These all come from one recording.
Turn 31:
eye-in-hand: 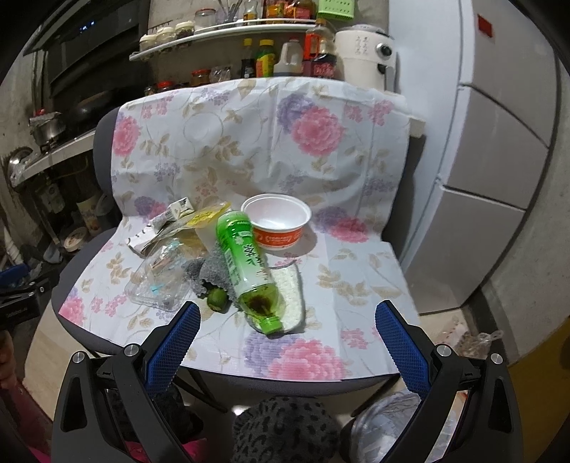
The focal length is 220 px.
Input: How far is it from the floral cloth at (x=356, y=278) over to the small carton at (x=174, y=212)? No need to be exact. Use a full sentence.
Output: The distance separating the floral cloth at (x=356, y=278) and the small carton at (x=174, y=212) is roughly 41cm.
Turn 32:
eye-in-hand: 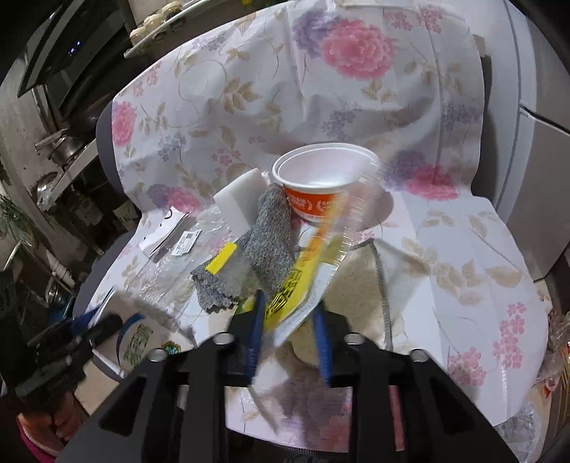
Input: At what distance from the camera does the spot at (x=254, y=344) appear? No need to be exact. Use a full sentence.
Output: The camera is separated from the spot at (x=254, y=344) by 8cm.
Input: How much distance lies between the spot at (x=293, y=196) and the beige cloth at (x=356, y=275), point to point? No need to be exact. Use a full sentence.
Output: The spot at (x=293, y=196) and the beige cloth at (x=356, y=275) sit about 12cm from each other.
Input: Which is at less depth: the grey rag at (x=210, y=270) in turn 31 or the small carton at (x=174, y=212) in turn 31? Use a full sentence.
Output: Of the grey rag at (x=210, y=270) in turn 31 and the small carton at (x=174, y=212) in turn 31, the lower depth value goes to the grey rag.
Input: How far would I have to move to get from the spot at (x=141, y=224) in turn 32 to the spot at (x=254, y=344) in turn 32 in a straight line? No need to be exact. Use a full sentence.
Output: The spot at (x=254, y=344) in turn 32 lies at a distance from the spot at (x=141, y=224) in turn 32 of about 55cm.
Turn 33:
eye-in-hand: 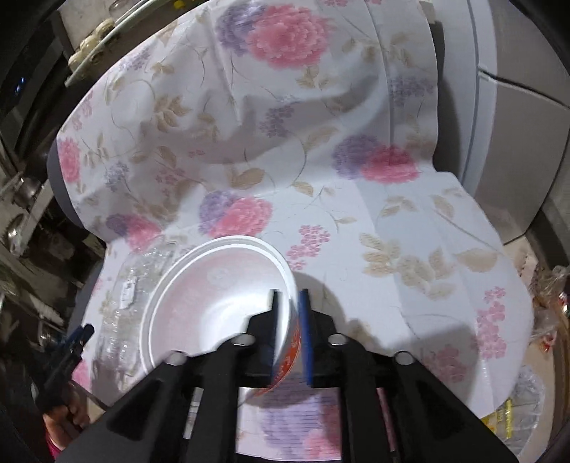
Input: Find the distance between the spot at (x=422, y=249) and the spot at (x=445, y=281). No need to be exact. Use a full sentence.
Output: As the crow flies, the spot at (x=422, y=249) to the spot at (x=445, y=281) is 5cm.
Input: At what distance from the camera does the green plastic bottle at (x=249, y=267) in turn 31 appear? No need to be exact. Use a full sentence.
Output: The green plastic bottle at (x=249, y=267) in turn 31 is at a depth of 32cm.
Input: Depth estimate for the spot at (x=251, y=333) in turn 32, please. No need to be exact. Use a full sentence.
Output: The camera sees the spot at (x=251, y=333) in turn 32 at a depth of 8cm.
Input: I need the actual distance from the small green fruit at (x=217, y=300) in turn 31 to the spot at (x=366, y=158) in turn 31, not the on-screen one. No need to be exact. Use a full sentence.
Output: The direct distance between the small green fruit at (x=217, y=300) in turn 31 and the spot at (x=366, y=158) in turn 31 works out to 41cm.
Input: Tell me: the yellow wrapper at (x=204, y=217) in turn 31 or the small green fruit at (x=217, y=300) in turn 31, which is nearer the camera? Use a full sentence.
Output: In the comparison between the yellow wrapper at (x=204, y=217) in turn 31 and the small green fruit at (x=217, y=300) in turn 31, the closer to the camera is the small green fruit.
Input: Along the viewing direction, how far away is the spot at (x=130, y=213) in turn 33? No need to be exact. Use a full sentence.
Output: The estimated depth of the spot at (x=130, y=213) in turn 33 from the camera is 37cm.
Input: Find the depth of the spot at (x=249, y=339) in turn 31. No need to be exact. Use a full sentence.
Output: The distance from the camera to the spot at (x=249, y=339) in turn 31 comes out to 31cm.
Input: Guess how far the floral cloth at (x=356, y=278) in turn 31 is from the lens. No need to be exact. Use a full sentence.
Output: The floral cloth at (x=356, y=278) in turn 31 appears at a camera distance of 41cm.
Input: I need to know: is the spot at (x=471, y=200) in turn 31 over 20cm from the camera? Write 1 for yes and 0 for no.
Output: 1
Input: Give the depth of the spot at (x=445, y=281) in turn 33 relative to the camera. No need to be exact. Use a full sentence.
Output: The range from the camera to the spot at (x=445, y=281) in turn 33 is 17cm.
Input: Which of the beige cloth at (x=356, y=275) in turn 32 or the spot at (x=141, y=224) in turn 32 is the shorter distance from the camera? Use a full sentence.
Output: Depth-wise, of the beige cloth at (x=356, y=275) in turn 32 and the spot at (x=141, y=224) in turn 32, the nearer is the beige cloth at (x=356, y=275) in turn 32.
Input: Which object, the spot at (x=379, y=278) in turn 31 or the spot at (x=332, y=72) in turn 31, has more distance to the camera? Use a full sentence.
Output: Of the spot at (x=379, y=278) in turn 31 and the spot at (x=332, y=72) in turn 31, the one farther from the camera is the spot at (x=332, y=72) in turn 31.
